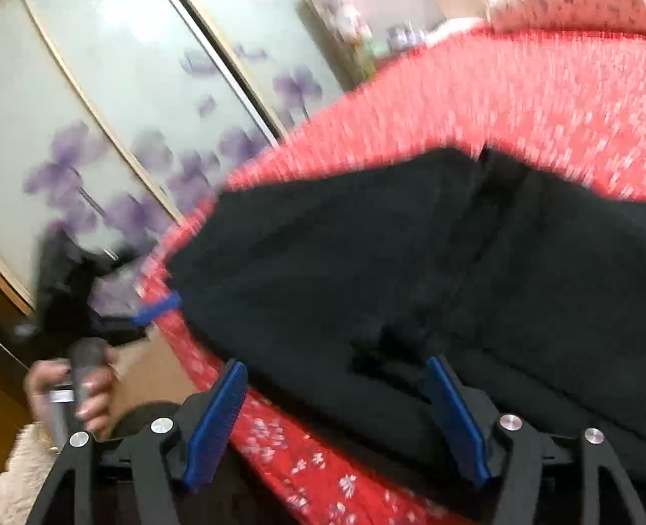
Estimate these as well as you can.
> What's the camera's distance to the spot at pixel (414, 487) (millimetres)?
That's 113 mm.
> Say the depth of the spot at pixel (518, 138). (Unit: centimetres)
I'd estimate 28.6 cm.
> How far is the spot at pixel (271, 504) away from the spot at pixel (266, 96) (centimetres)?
Looks like 196.9 cm.
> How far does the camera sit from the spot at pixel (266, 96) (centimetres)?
Around 170.3 cm.
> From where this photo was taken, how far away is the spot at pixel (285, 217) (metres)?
Roughly 0.317 m.
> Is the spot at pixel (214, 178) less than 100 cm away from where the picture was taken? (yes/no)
No.
